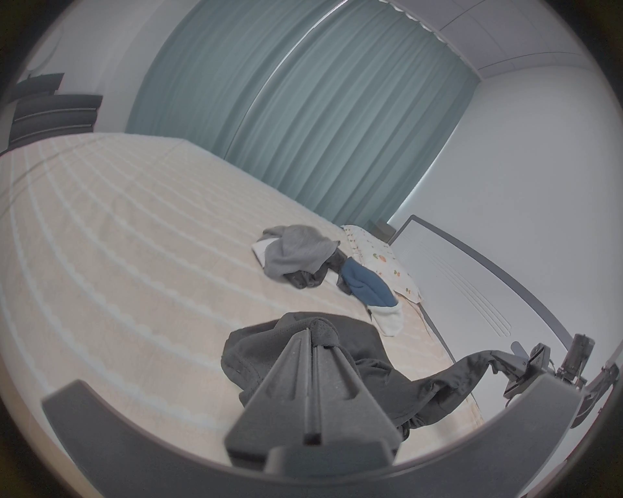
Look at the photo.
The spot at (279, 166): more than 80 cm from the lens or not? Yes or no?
yes
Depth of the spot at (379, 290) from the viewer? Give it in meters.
approximately 0.496 m
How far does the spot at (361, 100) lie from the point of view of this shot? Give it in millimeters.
approximately 1118 mm
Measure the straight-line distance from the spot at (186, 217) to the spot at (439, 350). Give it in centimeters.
approximately 104.1 cm
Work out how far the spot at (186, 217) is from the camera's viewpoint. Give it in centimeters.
approximately 37.4 cm
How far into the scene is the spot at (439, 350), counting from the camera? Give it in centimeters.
approximately 54.3 cm
